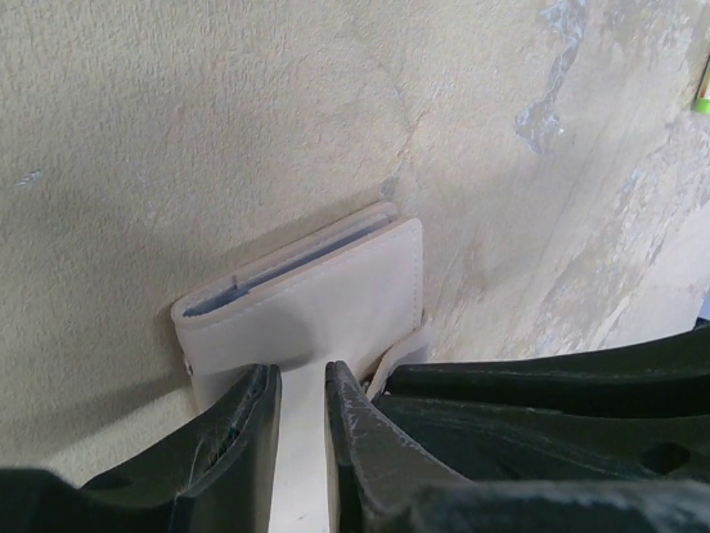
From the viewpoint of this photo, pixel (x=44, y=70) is 9.8cm away.
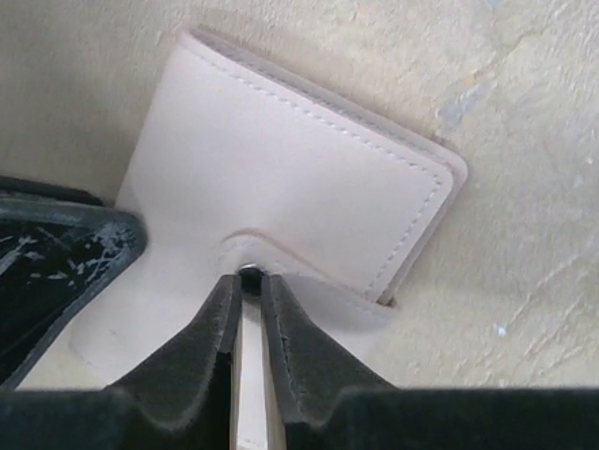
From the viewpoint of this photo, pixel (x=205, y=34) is 14.7cm away.
